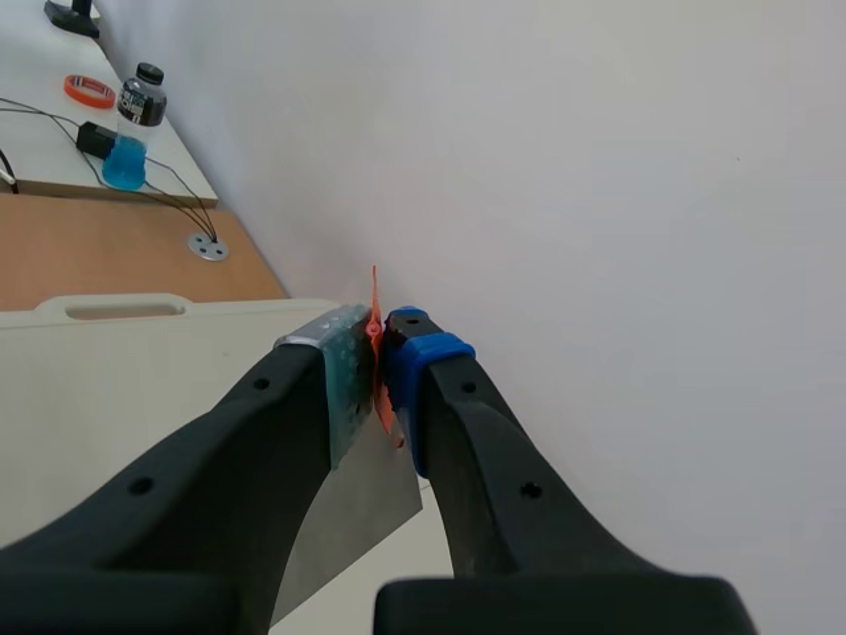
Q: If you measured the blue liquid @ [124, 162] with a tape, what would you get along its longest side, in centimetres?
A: Roughly 9.0 cm
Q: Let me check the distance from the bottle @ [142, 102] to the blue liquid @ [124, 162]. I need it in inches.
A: Roughly 5.0 in
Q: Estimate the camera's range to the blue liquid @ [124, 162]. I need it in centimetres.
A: Roughly 90.6 cm
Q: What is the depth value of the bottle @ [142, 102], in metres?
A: Roughly 0.833 m
